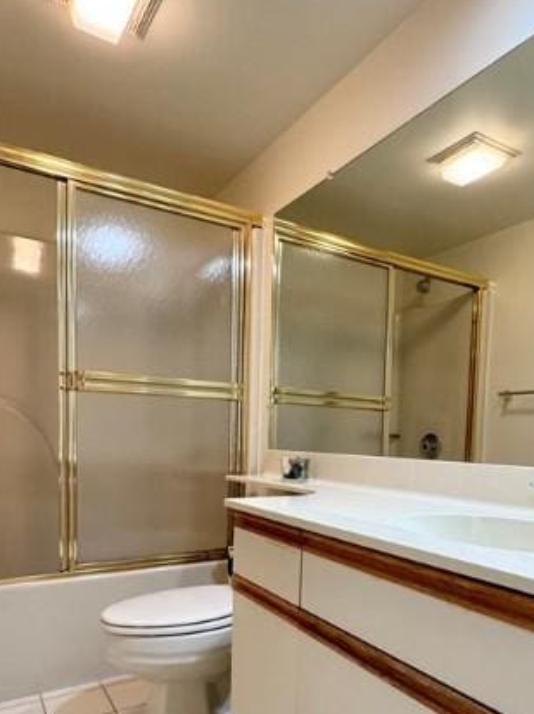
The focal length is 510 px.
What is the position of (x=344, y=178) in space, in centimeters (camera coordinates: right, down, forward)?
(29, -59, 200)

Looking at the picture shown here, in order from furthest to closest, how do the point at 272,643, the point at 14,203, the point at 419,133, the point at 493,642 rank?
1. the point at 14,203
2. the point at 419,133
3. the point at 272,643
4. the point at 493,642

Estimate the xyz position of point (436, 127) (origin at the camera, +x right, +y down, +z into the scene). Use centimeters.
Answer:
(50, -63, 165)

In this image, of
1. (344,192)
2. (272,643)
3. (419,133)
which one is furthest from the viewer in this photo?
(344,192)

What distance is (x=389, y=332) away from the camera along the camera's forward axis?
1837mm

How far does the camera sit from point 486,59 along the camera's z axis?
149 cm

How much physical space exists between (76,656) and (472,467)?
5.33 feet

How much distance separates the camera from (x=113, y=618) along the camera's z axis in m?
1.41

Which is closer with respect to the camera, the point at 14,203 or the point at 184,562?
the point at 184,562

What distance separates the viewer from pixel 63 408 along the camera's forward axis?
215 cm

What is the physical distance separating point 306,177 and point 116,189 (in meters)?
0.76

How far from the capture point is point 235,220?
250 cm

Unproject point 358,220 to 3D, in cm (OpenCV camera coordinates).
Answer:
(34, -45, 197)

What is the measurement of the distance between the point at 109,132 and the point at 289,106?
0.77 meters

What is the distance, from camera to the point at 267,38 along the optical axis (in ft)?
6.25

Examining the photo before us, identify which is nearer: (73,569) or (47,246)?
(73,569)

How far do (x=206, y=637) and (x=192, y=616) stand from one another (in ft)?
0.25

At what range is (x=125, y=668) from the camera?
1367 mm

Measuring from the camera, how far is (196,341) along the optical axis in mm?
2476

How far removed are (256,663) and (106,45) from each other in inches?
76.5

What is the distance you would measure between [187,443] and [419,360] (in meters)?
1.18

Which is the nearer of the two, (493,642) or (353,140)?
(493,642)

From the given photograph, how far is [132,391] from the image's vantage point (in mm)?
2283
